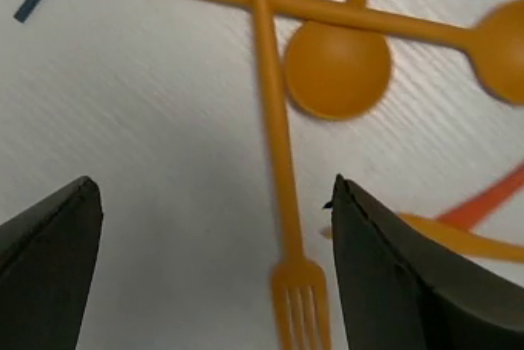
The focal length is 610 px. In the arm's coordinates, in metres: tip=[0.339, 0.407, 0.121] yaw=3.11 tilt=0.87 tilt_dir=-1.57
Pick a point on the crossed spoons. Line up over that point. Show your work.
Crossed spoons: at (336, 70)
Where the gripper would land: (234, 160)
Gap right in the image ≈ 0.040 m
Gap up in the image ≈ 0.036 m
Image right, in the arm's axes = (cos(yaw), sin(yaw)) = (cos(3.11), sin(3.11)) = (-1.000, 0.032)
Image up, in the arm's axes = (-sin(yaw), cos(yaw)) = (-0.032, -1.000)
Move = gap right × image right + gap up × image up = 0.040 × (-1.000, 0.032) + 0.036 × (-0.032, -1.000) = (-0.041, -0.035) m
Target = tip + move = (0.339, 0.407) + (-0.041, -0.035) = (0.298, 0.372) m
Length of the move = √((-0.041)² + (-0.035)²) = 0.054 m
Lined up before moving (within 0.02 m)? 0.054 ≥ 0.02, so no
